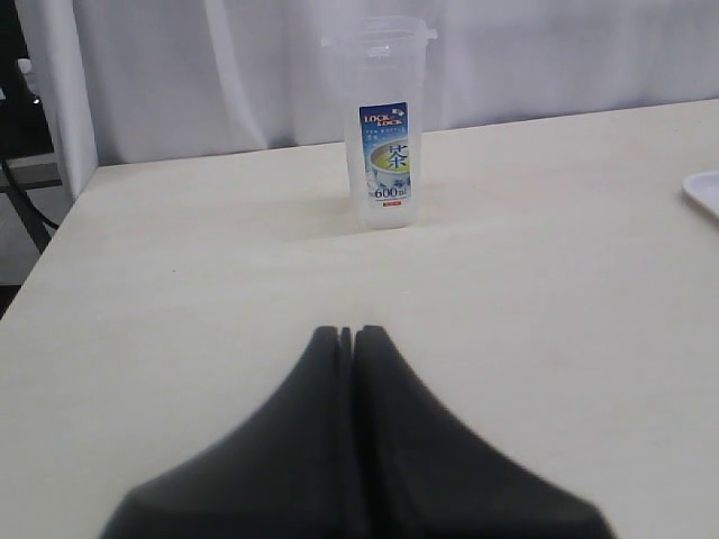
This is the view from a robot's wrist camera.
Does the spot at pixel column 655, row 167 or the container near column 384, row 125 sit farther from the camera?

The spot at pixel column 655, row 167.

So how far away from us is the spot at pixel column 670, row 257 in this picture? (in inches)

Approx. 17.1 in.

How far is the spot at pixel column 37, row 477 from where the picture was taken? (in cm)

Approx. 31.1 cm.

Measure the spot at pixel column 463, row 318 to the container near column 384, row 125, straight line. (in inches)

Approx. 6.5 in.

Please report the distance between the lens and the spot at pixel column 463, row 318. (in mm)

Approx. 394 mm.

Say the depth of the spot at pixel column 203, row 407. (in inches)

Approx. 13.6 in.

